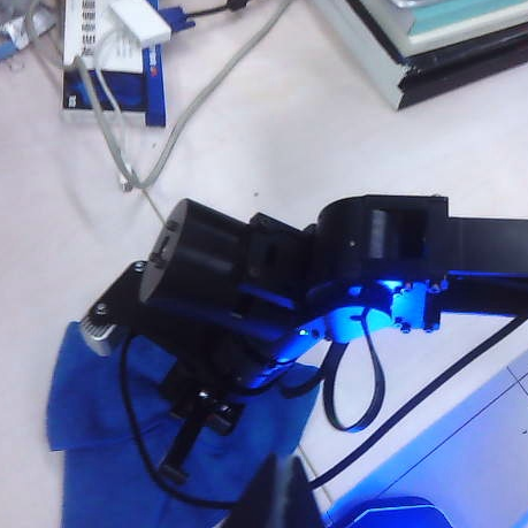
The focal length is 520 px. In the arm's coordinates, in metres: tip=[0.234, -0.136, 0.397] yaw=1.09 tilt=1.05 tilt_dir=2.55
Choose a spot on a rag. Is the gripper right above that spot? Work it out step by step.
Rag: pixel (96, 437)
Where the gripper would land: below the image
Error right in the image ≈ -0.104 m
Error up in the image ≈ 0.064 m
Image right, in the arm's axes = (cos(yaw), sin(yaw)) = (cos(1.09), sin(1.09)) = (0.462, 0.887)
Image up, in the arm's axes = (-sin(yaw), cos(yaw)) = (-0.887, 0.462)
Move = error right * image right + error up * image up = -0.104 * (0.462, 0.887) + 0.064 * (-0.887, 0.462) = (-0.105, -0.063) m
Target = tip + move = (0.234, -0.136) + (-0.105, -0.063) = (0.129, -0.199) m
Length of the move = sqrt((-0.105)^2 + (-0.063)^2) = 0.122 m
Lined up (within 0.02 m)? 0.122 >= 0.02, so no
